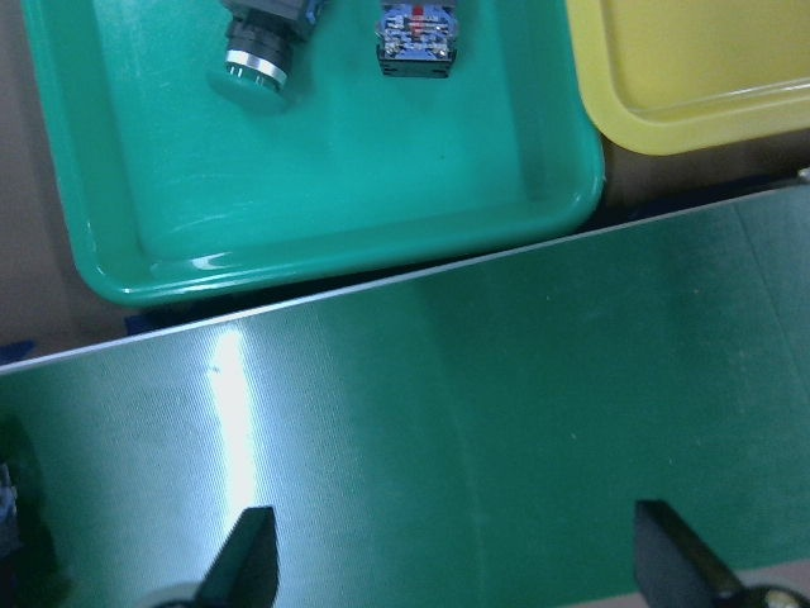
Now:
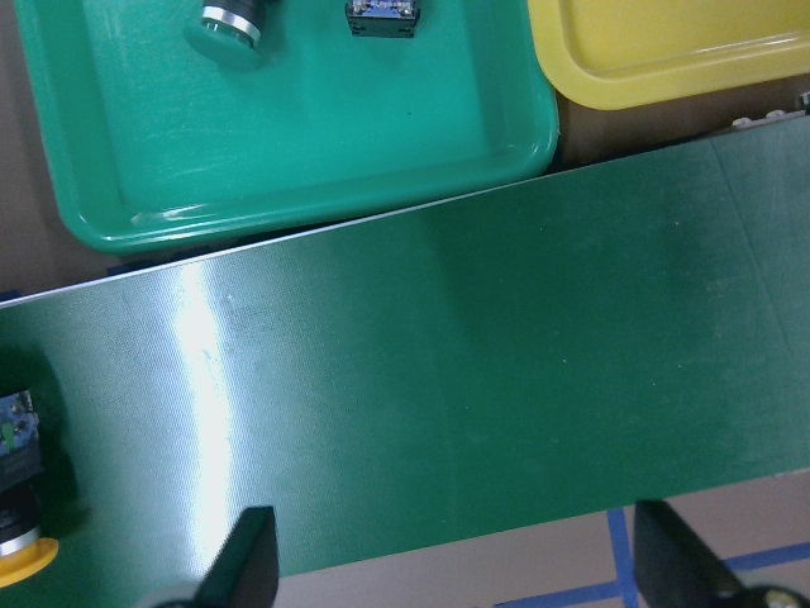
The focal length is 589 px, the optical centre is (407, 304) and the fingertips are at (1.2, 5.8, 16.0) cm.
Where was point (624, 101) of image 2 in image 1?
[673, 147]
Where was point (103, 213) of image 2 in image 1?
[121, 263]
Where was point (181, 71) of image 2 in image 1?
[203, 114]
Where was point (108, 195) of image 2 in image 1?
[126, 245]
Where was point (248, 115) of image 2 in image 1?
[273, 160]
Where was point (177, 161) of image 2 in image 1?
[199, 208]
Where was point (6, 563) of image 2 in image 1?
out of view
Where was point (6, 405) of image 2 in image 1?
out of view
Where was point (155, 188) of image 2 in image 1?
[175, 235]
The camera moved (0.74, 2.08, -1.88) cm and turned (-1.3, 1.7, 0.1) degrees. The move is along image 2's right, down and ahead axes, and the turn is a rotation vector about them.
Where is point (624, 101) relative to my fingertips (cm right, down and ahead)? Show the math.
Match in image 1: (673, 147)
Lens distortion: small
With the camera's turn undone = (673, 147) rotated by (1.3, -1.7, -0.1) degrees = (654, 134)
Parallax in y = 134 − 101 = 33 px
Pixels from centre = 134 − 304 = -170 px
Depth = (focal length × move down − pixels from centre × move ahead) ÷ parallax = (589 × 2.08 − (-170) × (-1.88)) ÷ 33 = (1225.12 − 319.6) ÷ 33 = 905.52 ÷ 33 = 27.4 cm
Right of the camera = (x − centre x) × depth ÷ focal length = (624 − 407) × 27.4 ÷ 589 = 10.1 cm
Down from the camera = (y − centre y) × depth ÷ focal length = (101 − 304) × 27.4 ÷ 589 = -9.4 cm
Offset = (right, down, depth) − fingertips = (10.1, -9.4, 27.4) − (1.2, 5.8, 16.0) = (8.9, -15.2, 11.4) cm
Is that point where the fingertips would close? no
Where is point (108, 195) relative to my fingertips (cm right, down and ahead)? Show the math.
Match in image 1: (126, 245)
Lens distortion: small
With the camera's turn undone = (126, 245) rotated by (1.3, -1.7, -0.1) degrees = (103, 231)
Parallax in y = 231 − 195 = 36 px
Pixels from centre = 231 − 304 = -73 px
Depth = (focal length × move down − pixels from centre × move ahead) ÷ parallax = (589 × 2.08 − (-73) × (-1.88)) ÷ 36 = (1225.12 − 137.24) ÷ 36 = 1087.88 ÷ 36 = 30.2 cm
Right of the camera = (x − centre x) × depth ÷ focal length = (108 − 407) × 30.2 ÷ 589 = -15.3 cm
Down from the camera = (y − centre y) × depth ÷ focal length = (195 − 304) × 30.2 ÷ 589 = -5.6 cm
Offset = (right, down, depth) − fingertips = (-15.3, -5.6, 30.2) − (1.2, 5.8, 16.0) = (-16.5, -11.4, 14.2) cm
Is that point where the fingertips would close? no
